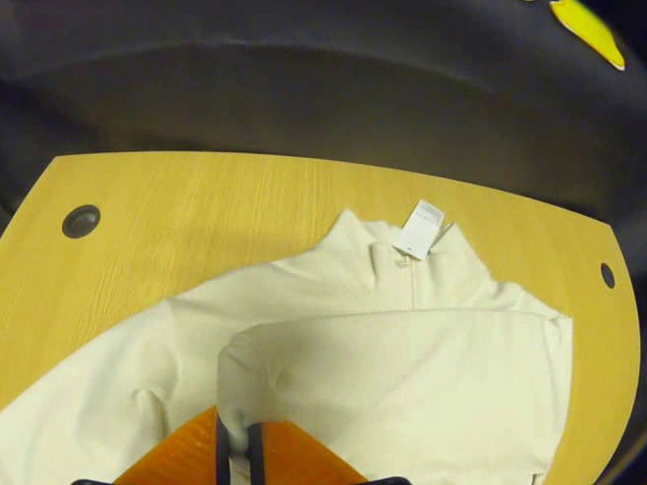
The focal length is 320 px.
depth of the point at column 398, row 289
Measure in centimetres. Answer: Roughly 32.3 centimetres
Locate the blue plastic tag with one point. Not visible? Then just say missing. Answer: missing
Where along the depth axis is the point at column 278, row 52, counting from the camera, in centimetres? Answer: Roughly 28.8 centimetres
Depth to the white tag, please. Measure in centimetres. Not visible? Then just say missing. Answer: Roughly 38.0 centimetres
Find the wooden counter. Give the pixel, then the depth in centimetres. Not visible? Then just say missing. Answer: column 159, row 199, 36.1 centimetres
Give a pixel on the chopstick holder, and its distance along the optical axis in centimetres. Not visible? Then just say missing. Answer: missing
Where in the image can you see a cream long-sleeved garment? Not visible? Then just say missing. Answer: column 454, row 396
